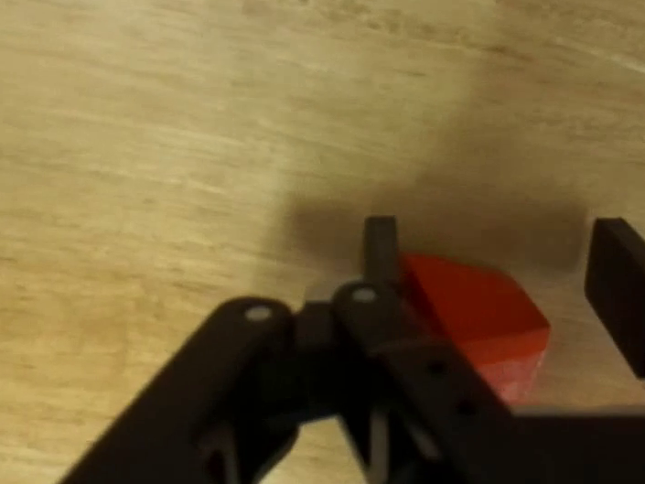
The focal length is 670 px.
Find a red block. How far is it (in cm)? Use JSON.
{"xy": [470, 300], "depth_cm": 16.3}
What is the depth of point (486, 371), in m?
0.153
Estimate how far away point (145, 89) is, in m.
0.158
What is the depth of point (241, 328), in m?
0.110
